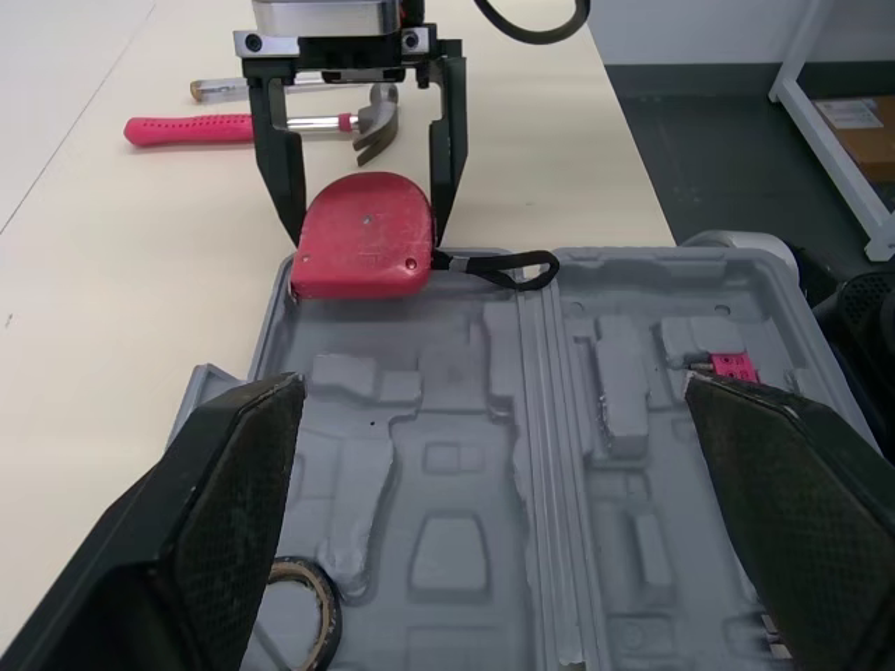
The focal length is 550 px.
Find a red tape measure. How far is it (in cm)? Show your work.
Position in the image: (361, 241)
Opposite edges: (301, 235), (432, 235)
Size in the image = 432 - 301 = 131 px
Real size ≈ 5.6 cm
Distance = focal length × real size / size in the image = 550 × 5.6 / 131 = 23.5 cm
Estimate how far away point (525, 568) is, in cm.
19.4
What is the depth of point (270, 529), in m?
0.081
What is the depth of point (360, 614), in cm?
18.6
